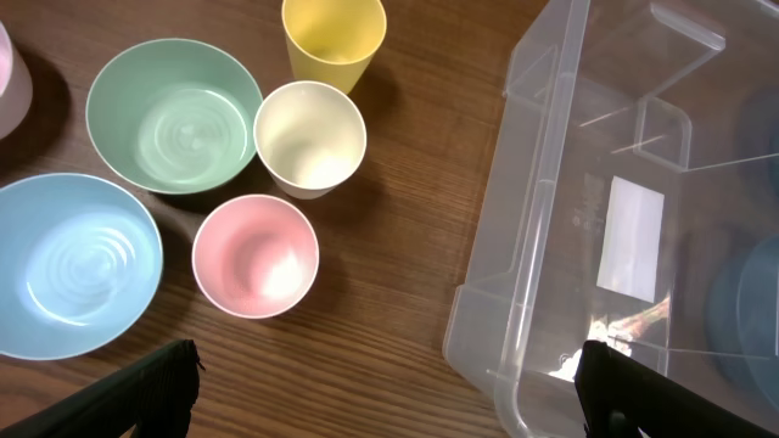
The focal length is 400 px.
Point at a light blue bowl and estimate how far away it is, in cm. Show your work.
Pixel: (73, 268)
Edge pixels: (82, 174), (82, 353)
Apparent size = 353 - 174 = 179 px
Physical size ≈ 11.8 cm
Depth = focal length * physical size / apparent size = 400 * 11.8 / 179 = 26.4 cm
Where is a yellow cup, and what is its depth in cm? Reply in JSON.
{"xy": [335, 38], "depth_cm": 35.4}
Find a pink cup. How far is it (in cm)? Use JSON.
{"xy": [257, 257], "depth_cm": 32.0}
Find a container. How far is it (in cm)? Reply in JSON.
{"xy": [536, 280], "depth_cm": 23.4}
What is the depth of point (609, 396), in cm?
8.2
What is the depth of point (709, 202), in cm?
41.7
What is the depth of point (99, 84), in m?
0.274
